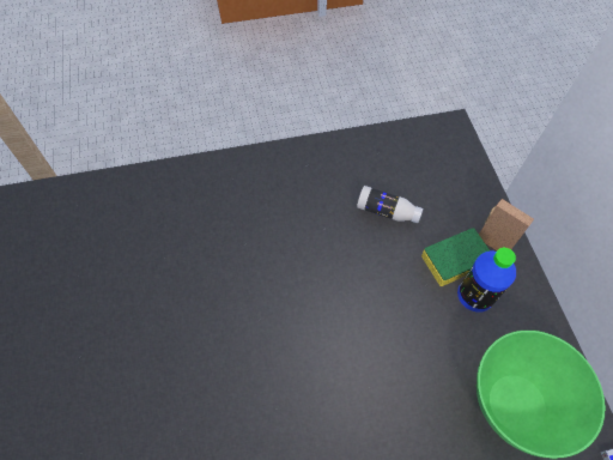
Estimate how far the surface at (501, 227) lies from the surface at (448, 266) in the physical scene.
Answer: Roughly 0.12 m.
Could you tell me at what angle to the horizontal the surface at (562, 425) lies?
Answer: Roughly 58 deg.
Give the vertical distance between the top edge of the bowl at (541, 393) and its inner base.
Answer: Roughly 0.09 m.
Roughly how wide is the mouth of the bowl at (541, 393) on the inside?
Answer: Roughly 0.18 m.
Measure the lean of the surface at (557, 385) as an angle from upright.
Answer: Roughly 32 deg.
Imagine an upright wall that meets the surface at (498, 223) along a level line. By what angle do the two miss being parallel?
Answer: Roughly 0 deg.
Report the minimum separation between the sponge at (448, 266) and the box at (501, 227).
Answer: Roughly 0.01 m.
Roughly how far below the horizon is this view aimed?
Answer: Roughly 61 deg.
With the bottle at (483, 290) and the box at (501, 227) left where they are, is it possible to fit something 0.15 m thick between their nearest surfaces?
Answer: No.
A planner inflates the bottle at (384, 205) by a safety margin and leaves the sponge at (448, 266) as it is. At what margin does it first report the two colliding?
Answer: Roughly 0.06 m.
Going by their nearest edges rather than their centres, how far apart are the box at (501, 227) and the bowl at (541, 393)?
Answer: Roughly 0.18 m.
